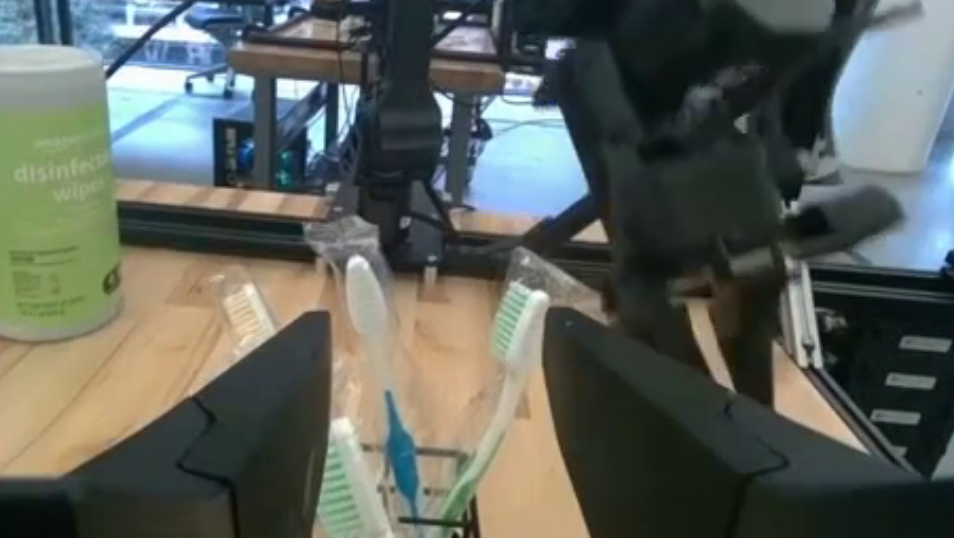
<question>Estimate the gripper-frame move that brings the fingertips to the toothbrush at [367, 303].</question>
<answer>left: 16 millimeters; down: 61 millimeters; forward: 129 millimeters</answer>
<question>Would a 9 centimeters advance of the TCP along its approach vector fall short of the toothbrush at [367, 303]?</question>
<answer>yes</answer>
